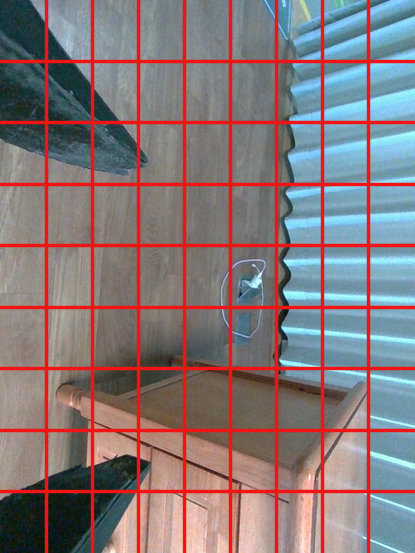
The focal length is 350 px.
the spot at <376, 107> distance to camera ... 1.40m.
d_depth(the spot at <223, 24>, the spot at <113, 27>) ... 0.37m.
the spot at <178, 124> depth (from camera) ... 0.97m.
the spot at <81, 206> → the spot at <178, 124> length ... 0.43m.
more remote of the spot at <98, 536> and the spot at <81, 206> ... The spot at <81, 206>.
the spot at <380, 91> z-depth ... 1.40m.
